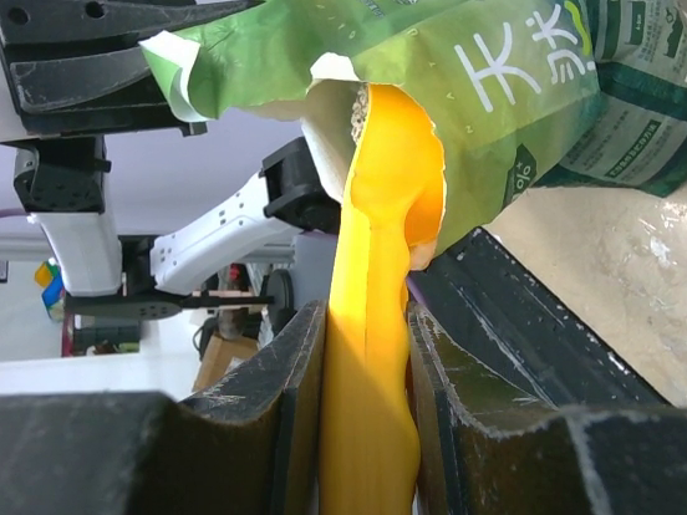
<question>Quick one: depth of the surface at (x=52, y=322)?
A) 310.3cm
B) 504.1cm</question>
<answer>A) 310.3cm</answer>
<question>How far away from the viewer does the surface at (x=565, y=315) sit?
A) 34.5cm
B) 17.8cm</question>
<answer>A) 34.5cm</answer>
<question>Tell which is farther away: the surface at (x=52, y=346) or the surface at (x=286, y=508).
A) the surface at (x=286, y=508)
B) the surface at (x=52, y=346)</question>
<answer>B) the surface at (x=52, y=346)</answer>
<question>How far away does the surface at (x=270, y=386) sit from the point where this was shot?
A) 4.3cm
B) 3.1cm
C) 6.1cm
D) 8.5cm</question>
<answer>D) 8.5cm</answer>
<question>Seen from the camera, which is farther off, the surface at (x=387, y=464) or the surface at (x=519, y=258)?
A) the surface at (x=519, y=258)
B) the surface at (x=387, y=464)</question>
<answer>A) the surface at (x=519, y=258)</answer>
<question>Based on this photo, what's the distance between the surface at (x=565, y=315) and the surface at (x=286, y=508)?
A) 31.9cm
B) 114.6cm
C) 60.5cm</question>
<answer>A) 31.9cm</answer>
